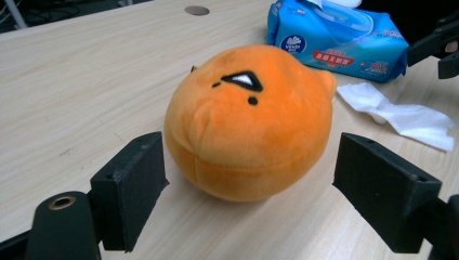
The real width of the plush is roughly 0.107 metres.
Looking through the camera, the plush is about 0.133 metres away.
